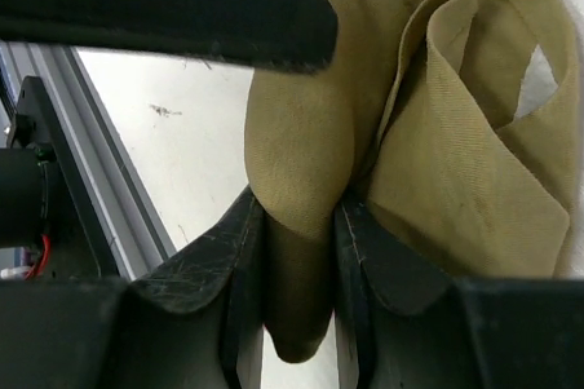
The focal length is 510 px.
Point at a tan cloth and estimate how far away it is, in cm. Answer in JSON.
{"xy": [445, 16], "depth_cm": 11.5}
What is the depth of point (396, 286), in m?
0.07
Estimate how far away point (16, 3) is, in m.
0.08
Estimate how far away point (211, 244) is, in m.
0.10
